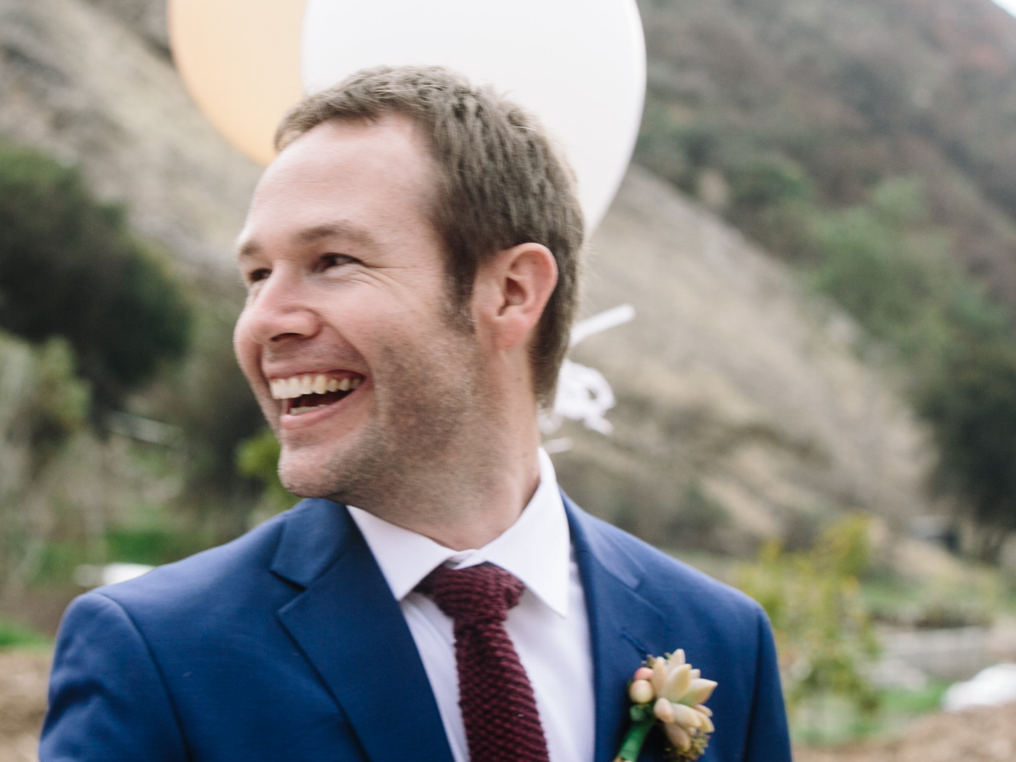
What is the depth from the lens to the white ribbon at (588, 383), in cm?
275.2
